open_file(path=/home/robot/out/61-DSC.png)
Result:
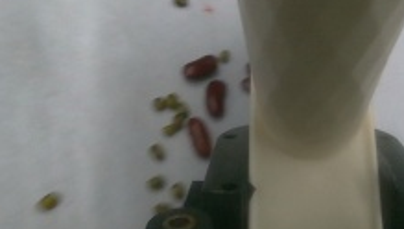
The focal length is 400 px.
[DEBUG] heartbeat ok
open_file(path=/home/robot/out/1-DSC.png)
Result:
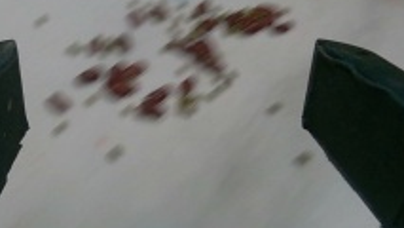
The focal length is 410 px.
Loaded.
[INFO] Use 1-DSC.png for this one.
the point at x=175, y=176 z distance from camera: 0.209 meters
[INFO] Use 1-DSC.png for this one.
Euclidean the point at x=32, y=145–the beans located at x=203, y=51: 0.121 meters
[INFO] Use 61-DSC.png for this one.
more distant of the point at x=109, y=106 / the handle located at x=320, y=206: the point at x=109, y=106
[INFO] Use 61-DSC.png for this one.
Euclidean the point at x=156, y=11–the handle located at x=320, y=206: 0.114 meters
